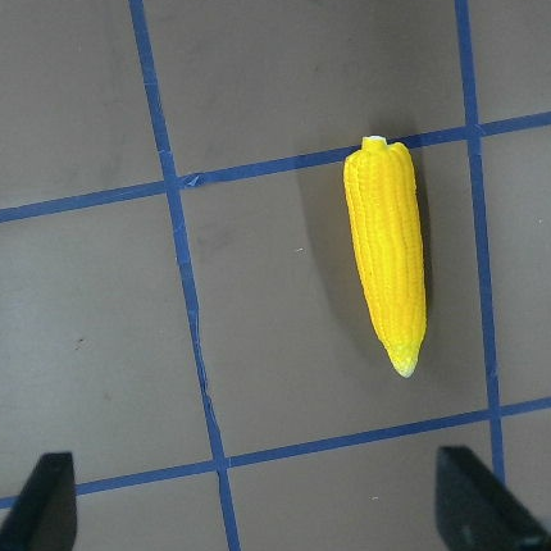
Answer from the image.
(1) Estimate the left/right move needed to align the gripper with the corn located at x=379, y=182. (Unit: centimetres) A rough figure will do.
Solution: 11 cm to the right
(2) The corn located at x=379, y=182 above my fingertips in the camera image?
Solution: yes
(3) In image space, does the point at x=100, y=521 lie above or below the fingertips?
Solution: below
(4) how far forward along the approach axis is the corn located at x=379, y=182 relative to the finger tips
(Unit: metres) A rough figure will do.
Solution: ~0.27 m
